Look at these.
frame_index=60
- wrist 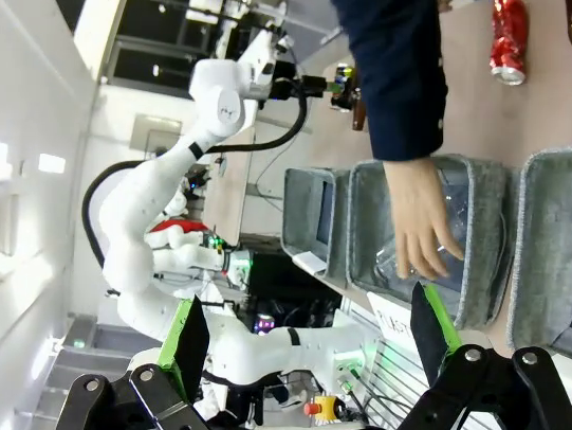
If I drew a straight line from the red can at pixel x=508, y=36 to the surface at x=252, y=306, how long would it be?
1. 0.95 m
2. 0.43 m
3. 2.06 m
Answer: 3
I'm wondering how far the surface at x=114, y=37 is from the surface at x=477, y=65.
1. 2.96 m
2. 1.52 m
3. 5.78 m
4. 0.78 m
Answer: 3
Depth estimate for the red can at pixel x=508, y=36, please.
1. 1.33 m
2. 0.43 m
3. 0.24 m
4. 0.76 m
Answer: 2
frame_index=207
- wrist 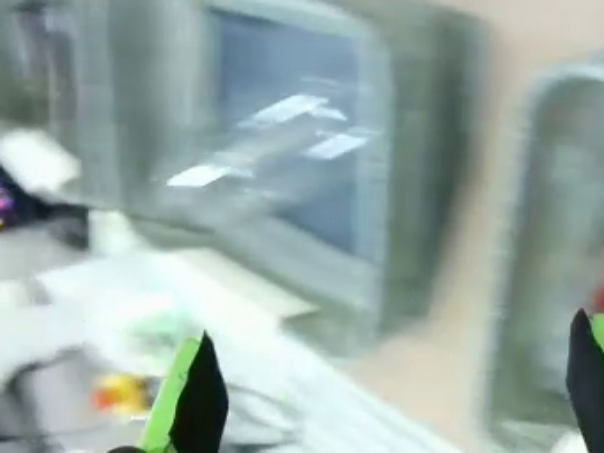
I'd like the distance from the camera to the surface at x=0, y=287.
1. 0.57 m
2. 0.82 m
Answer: 2
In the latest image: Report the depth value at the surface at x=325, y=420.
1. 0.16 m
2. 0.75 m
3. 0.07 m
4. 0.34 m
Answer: 2
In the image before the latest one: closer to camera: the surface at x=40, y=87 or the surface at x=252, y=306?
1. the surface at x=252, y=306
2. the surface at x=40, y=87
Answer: 1
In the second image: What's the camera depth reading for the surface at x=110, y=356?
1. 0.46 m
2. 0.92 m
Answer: 2
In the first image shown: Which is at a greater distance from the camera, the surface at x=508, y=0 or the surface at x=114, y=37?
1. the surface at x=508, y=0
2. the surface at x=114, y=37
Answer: 2
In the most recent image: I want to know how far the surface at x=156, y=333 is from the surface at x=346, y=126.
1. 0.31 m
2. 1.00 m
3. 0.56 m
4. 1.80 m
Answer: 3
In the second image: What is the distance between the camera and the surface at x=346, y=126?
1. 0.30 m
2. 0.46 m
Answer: 2
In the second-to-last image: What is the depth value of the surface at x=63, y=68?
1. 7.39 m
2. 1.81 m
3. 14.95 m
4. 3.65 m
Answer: 4
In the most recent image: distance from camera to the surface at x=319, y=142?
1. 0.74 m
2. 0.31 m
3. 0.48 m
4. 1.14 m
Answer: 3
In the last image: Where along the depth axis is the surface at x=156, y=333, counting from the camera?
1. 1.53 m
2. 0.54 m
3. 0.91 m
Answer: 3
